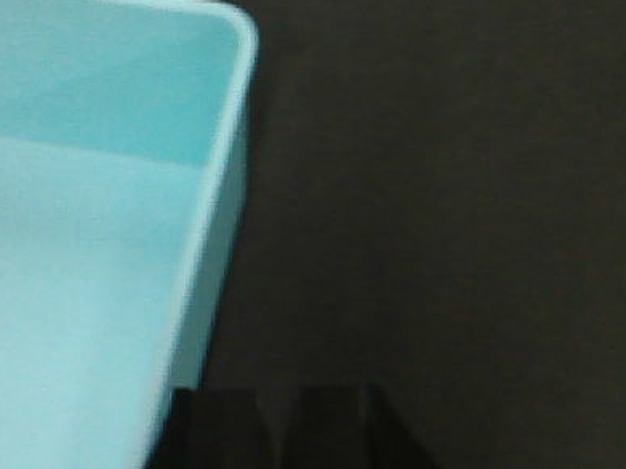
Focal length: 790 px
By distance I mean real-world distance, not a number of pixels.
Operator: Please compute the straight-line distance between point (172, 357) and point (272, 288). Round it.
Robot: A string stretched from point (172, 357) to point (272, 288) would measure 4 inches.
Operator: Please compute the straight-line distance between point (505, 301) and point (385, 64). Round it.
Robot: A string stretched from point (505, 301) to point (385, 64) would measure 4 inches.
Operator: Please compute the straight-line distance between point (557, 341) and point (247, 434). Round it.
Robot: A string stretched from point (557, 341) to point (247, 434) would measure 9 inches.
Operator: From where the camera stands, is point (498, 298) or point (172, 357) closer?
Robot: Between point (172, 357) and point (498, 298), the nearer to the camera turns out to be point (172, 357).
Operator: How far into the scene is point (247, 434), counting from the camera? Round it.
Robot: The photo places point (247, 434) at a depth of 4 inches.
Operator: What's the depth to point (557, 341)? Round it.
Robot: Looking through the camera, point (557, 341) is about 12 inches away.
